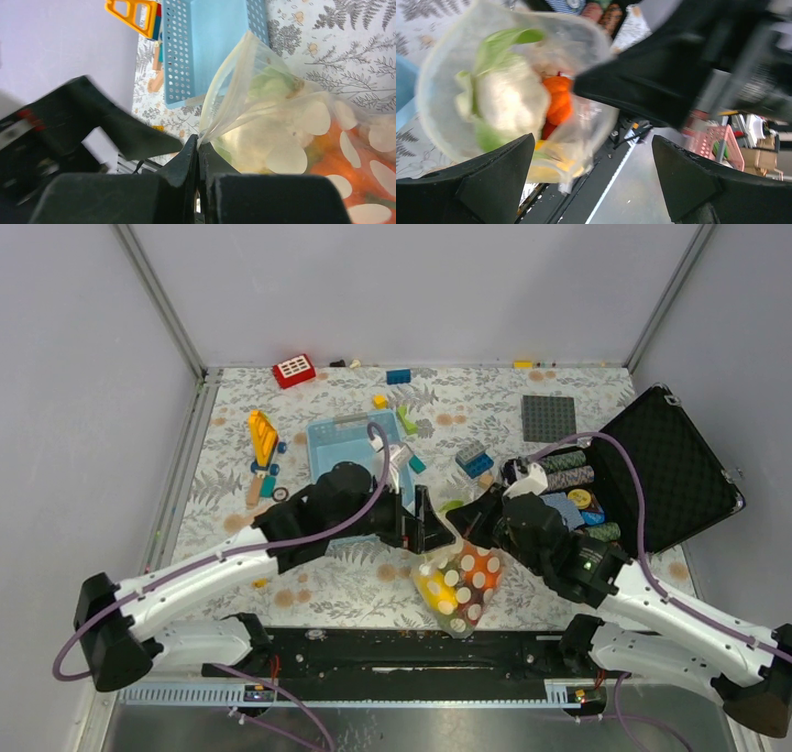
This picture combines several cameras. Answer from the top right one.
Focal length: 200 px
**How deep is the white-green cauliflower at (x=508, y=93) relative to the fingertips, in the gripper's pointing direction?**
About 5.2 centimetres

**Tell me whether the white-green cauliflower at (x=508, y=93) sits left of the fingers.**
Yes

